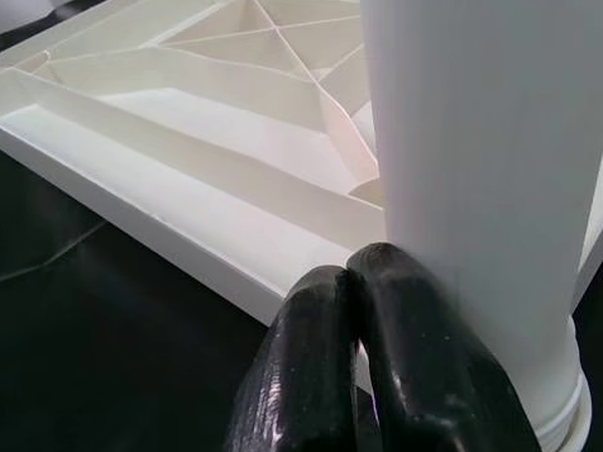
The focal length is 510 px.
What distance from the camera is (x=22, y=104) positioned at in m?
0.35

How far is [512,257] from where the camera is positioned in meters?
0.08

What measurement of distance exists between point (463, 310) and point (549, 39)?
45 millimetres

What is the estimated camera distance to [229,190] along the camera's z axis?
0.22 m

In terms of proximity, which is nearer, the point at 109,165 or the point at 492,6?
the point at 492,6

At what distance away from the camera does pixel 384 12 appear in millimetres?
71

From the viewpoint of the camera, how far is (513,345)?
0.303 feet

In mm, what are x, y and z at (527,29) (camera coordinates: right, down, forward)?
(28, -25, 63)

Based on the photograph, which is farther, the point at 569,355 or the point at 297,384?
the point at 569,355

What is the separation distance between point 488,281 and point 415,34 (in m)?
0.04

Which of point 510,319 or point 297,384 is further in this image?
point 510,319

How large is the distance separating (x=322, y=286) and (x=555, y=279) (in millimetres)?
42

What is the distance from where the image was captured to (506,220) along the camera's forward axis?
77mm

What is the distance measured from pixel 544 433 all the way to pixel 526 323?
0.03 metres

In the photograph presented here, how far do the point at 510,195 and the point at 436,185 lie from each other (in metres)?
0.01

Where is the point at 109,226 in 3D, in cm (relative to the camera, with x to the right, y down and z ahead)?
(-9.4, 0.0, 25.3)

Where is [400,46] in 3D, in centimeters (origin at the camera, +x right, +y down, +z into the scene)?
(1.4, -2.5, 7.1)

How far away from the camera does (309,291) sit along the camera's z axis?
76 millimetres

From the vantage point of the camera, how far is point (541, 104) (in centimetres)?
6.8

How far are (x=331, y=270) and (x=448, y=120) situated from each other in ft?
0.09

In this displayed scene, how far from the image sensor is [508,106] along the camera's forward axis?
6.8 cm

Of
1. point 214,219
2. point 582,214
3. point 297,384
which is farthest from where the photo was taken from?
point 214,219

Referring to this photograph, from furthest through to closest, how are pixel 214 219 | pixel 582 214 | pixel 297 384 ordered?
pixel 214 219 → pixel 582 214 → pixel 297 384
